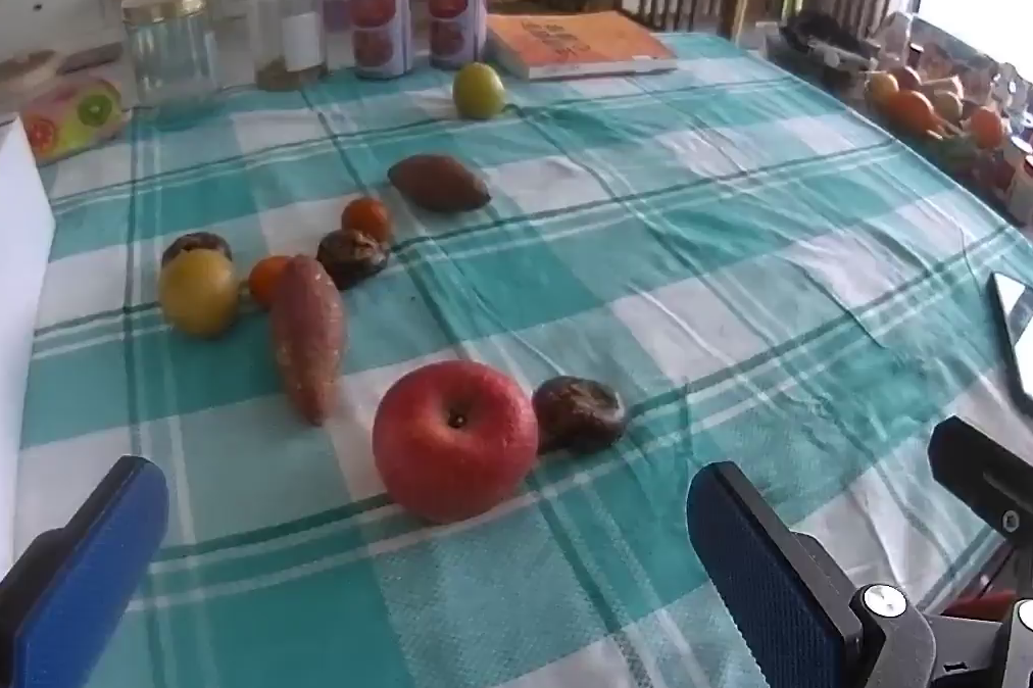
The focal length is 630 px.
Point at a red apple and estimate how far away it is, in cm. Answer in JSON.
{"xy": [454, 440], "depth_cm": 23.5}
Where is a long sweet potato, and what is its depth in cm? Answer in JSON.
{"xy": [307, 348], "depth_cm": 30.7}
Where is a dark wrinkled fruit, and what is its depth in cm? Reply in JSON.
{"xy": [580, 414], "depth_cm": 27.5}
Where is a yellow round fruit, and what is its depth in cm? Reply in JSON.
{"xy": [199, 291], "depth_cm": 32.8}
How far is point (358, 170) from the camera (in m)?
0.49
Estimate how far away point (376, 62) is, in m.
0.63
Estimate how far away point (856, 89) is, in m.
0.80
